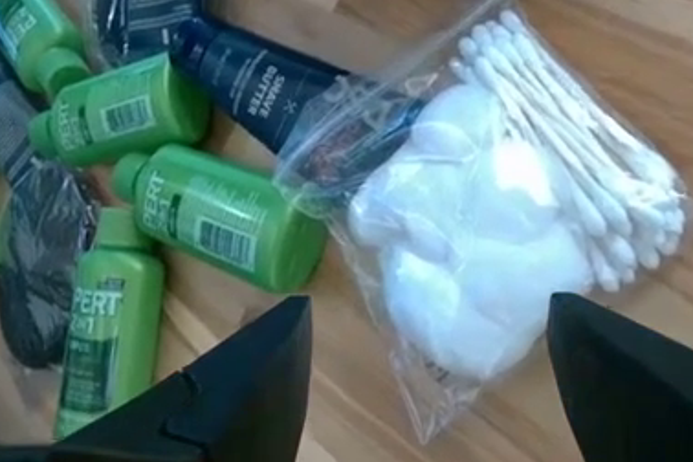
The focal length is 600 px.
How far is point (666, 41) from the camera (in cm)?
16.5
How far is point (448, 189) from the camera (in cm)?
16.5
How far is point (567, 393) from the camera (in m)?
0.097
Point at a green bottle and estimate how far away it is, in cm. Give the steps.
Position in the image: (215, 211)
Edges: (198, 256), (239, 168)
Apparent span = √((239 − 198)² + (256 − 168)²) = 97 px
Real span ≈ 3.5 cm
Distance = focal length × real span / apparent span = 600 × 3.5 / 97 = 21.6 cm
